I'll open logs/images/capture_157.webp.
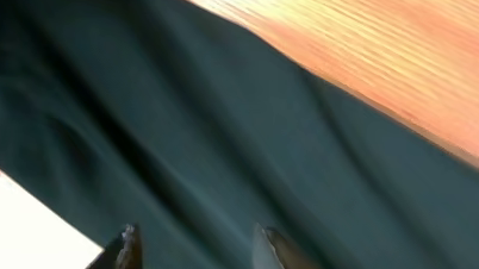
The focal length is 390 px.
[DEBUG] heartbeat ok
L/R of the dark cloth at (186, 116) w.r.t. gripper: Left
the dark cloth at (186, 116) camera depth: 22 cm
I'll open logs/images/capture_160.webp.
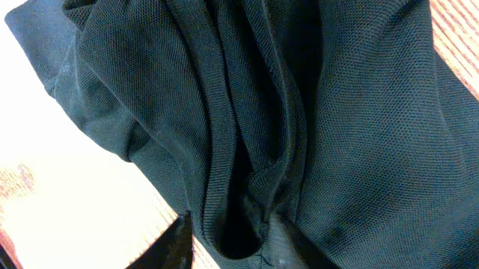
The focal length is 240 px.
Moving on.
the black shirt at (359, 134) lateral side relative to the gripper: Right
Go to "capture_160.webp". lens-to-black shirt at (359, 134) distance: 9 cm
